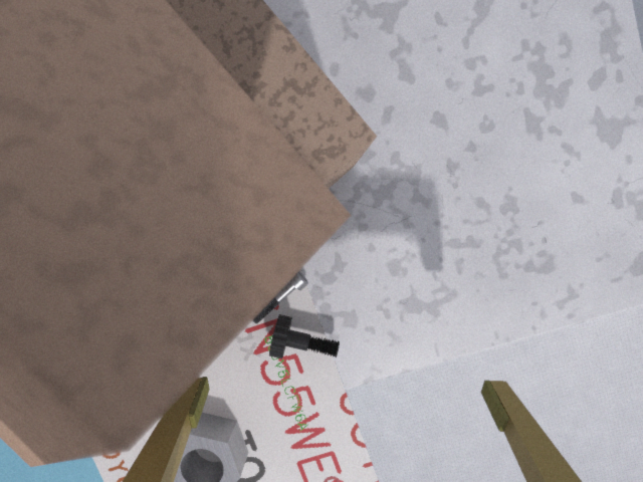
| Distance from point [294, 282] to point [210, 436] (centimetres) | 8.3 |
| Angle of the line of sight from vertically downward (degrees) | 8 |
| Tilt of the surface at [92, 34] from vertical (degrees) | 37 |
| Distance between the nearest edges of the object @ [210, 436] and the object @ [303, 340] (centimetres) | 4.5 |
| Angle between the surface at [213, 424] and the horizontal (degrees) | 90 |
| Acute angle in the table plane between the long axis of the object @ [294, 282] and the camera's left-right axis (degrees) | 43 |
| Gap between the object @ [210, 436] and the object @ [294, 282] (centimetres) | 5.5 |
